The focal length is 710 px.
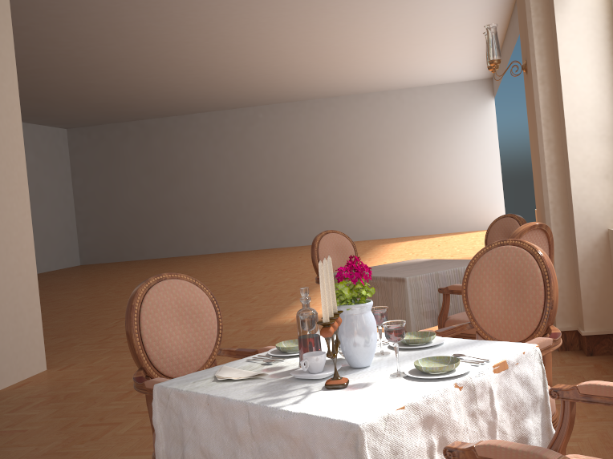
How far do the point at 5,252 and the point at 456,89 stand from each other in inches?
594

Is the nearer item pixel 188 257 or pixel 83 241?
pixel 188 257

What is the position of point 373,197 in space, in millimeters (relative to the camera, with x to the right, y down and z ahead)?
(1829, -876, 19316)

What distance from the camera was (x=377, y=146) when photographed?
63.0ft

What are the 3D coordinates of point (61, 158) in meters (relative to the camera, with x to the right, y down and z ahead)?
(-6.99, -2.05, 20.71)

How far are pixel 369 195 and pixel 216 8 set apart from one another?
1006 centimetres

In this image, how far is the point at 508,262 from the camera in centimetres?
261

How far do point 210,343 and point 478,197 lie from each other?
16.8 metres

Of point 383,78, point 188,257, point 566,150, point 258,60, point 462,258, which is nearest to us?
point 566,150

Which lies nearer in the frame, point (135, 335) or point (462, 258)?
point (135, 335)

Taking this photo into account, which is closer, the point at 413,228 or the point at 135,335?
the point at 135,335

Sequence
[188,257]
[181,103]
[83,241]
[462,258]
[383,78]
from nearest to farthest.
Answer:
[462,258], [383,78], [181,103], [188,257], [83,241]

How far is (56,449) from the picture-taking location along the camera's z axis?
12.4 ft

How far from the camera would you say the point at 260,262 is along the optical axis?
15.3 meters

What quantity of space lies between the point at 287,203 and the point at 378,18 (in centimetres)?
914

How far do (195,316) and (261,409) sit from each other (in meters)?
1.05

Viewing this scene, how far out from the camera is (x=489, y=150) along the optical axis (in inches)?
732

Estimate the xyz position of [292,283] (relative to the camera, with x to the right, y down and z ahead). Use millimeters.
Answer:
(-201, 793, 10421)

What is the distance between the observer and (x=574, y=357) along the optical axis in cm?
447

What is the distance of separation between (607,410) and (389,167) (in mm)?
15997

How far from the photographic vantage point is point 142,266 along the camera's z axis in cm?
1788

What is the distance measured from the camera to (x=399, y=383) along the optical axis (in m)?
1.74

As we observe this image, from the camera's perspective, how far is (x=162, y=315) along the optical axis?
2586 millimetres
